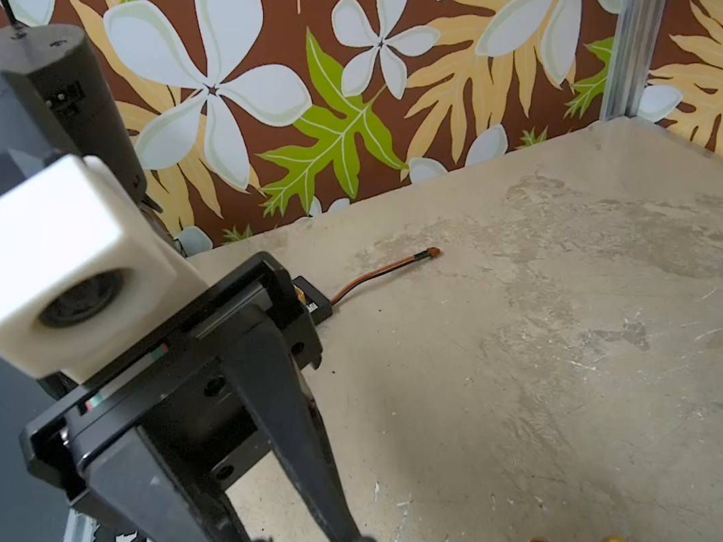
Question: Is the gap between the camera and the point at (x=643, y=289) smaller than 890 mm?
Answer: Yes.

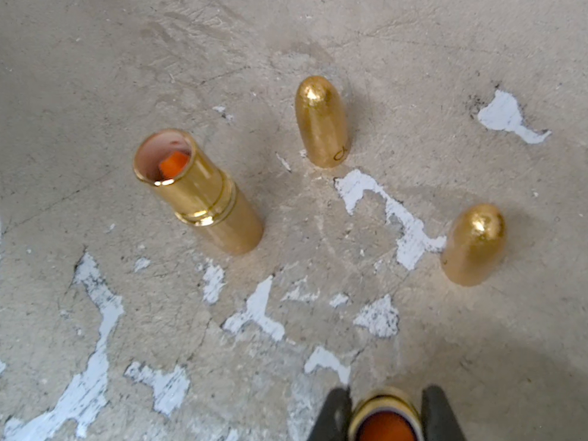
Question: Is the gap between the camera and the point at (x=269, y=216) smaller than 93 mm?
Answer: No.

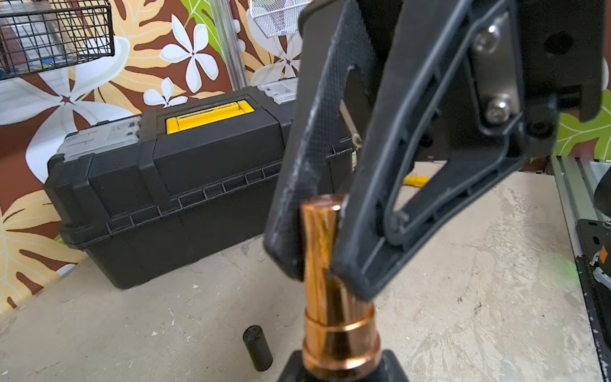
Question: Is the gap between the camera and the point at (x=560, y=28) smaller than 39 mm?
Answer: No.

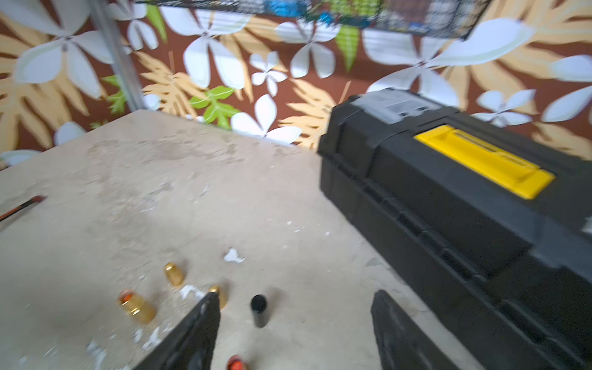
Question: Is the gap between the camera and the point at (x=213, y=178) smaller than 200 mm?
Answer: No.

